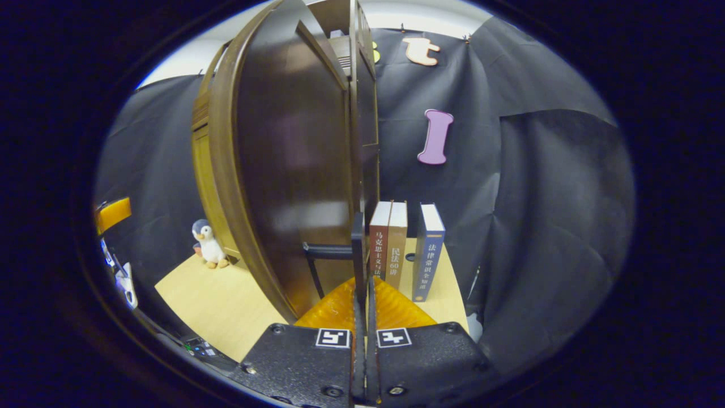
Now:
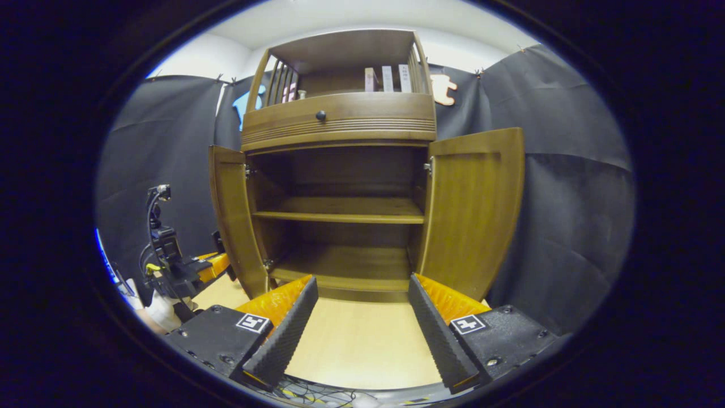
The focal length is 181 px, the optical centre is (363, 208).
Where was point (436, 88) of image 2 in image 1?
[413, 50]
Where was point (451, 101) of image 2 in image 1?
[433, 61]
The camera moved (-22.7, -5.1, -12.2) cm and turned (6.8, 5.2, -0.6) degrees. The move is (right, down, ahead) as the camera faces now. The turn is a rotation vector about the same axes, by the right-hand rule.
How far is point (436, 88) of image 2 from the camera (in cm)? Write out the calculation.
Match in image 1: (413, 50)
Lens distortion: too large to triangulate
Estimated depth ≈ 82.4 cm
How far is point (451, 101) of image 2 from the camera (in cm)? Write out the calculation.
Match in image 1: (433, 61)
Lens distortion: too large to triangulate
Estimated depth ≈ 84.0 cm
